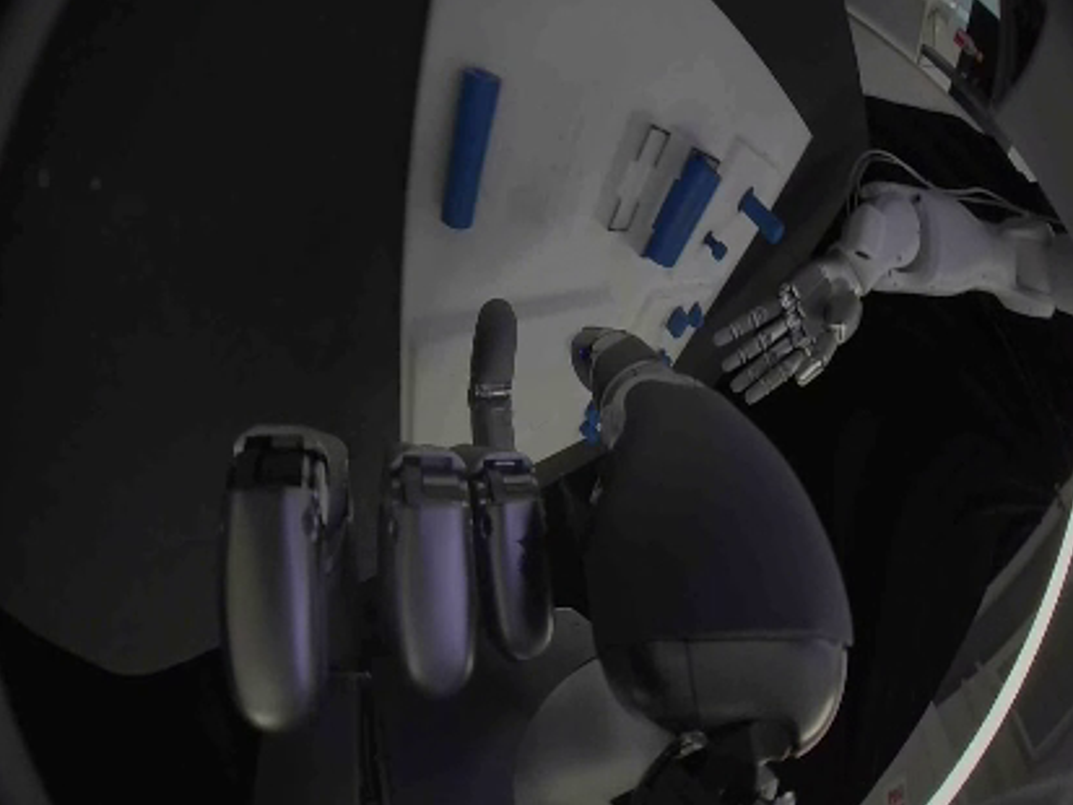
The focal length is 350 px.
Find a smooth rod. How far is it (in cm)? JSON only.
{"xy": [474, 144], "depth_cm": 10.9}
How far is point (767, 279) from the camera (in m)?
0.508
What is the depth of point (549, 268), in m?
0.205
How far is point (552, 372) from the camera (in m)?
0.275
